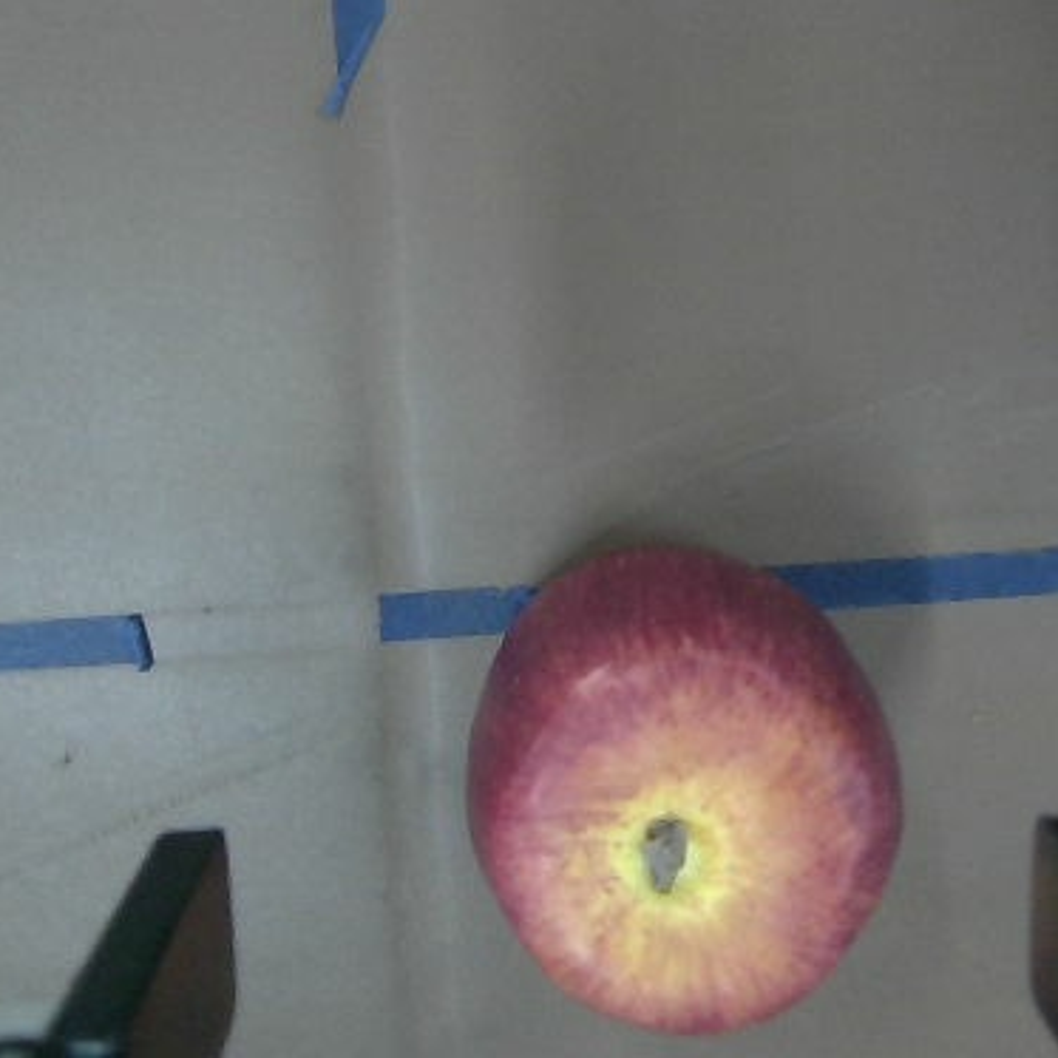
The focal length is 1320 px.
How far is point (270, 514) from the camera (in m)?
0.26
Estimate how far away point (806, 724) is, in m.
0.21
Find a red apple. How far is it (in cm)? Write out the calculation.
Location: (685, 815)
Edge pixels: (475, 723), (892, 862)
Apparent size = √((892 − 475)² + (862 − 723)²) = 440 px
Physical size ≈ 7.1 cm
Depth = focal length × physical size ÷ apparent size = 1320 × 7.1 ÷ 440 = 21.3 cm
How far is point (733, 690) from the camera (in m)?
0.21
